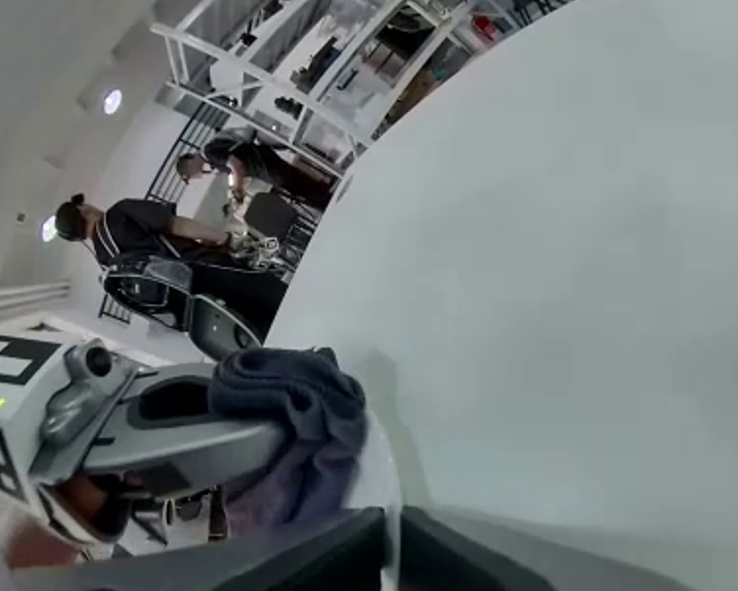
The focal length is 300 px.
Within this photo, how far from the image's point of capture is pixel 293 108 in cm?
191.7

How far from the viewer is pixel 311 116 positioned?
1.87m

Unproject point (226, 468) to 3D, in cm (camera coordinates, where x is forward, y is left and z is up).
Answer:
(11.7, 6.9, -7.9)

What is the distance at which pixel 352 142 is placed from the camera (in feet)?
6.08

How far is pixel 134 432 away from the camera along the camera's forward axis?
11.6 centimetres

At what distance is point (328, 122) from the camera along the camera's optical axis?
74.68 inches

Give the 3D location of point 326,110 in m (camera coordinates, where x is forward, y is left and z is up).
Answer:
(1.656, 0.249, 1.080)

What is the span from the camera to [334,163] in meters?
2.29

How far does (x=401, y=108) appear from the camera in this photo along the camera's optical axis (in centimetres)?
196.8

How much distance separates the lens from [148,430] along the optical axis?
4.63 inches

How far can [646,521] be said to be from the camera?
0.04 m

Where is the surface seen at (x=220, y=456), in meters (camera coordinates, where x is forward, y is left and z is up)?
(0.116, 0.070, -0.071)
